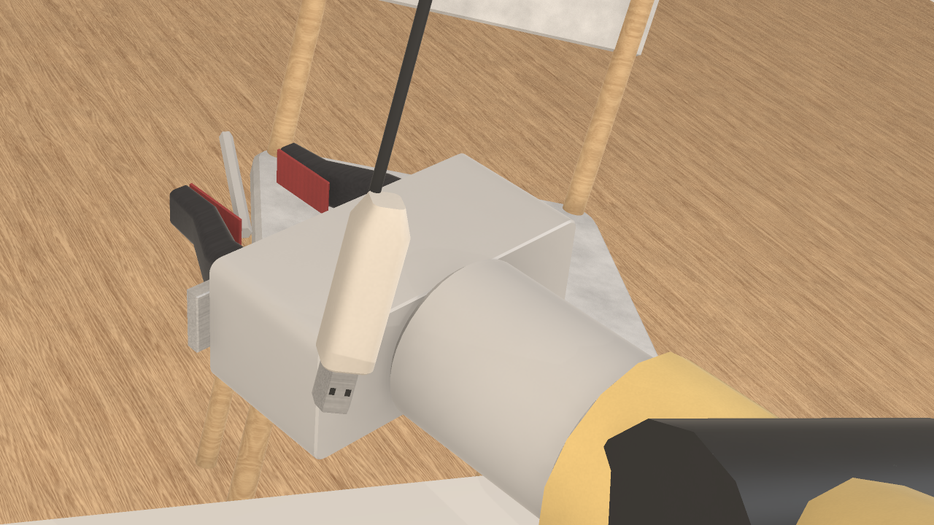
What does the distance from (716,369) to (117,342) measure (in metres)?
1.058

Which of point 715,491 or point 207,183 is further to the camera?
point 207,183

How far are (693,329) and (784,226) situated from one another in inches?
27.55

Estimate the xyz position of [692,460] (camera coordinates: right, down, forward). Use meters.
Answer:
(0.058, 0.051, 0.402)

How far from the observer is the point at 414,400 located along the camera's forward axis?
492mm

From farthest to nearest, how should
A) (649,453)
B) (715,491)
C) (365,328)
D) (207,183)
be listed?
(207,183)
(649,453)
(715,491)
(365,328)

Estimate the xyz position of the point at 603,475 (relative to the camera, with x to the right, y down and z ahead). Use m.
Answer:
(0.038, 0.060, 0.437)

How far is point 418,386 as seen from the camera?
487 millimetres

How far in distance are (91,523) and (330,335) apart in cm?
44.4

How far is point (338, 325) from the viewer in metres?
0.327

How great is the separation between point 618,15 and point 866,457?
1478 millimetres

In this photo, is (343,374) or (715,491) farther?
(715,491)

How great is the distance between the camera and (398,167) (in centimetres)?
315.7

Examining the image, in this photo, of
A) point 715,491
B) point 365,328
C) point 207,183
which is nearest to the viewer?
point 365,328

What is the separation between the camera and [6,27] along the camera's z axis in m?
3.265

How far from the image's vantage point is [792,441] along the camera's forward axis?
412 millimetres

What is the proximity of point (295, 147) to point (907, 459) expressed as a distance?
0.270 meters

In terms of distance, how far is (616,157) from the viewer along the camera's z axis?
3561 millimetres

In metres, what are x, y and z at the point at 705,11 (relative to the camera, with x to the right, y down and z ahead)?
(0.775, -0.815, 5.019)

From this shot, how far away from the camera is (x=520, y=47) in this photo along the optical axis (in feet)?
13.531

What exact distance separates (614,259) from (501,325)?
8.443ft

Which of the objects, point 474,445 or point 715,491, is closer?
point 715,491

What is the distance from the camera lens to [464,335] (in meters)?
0.479
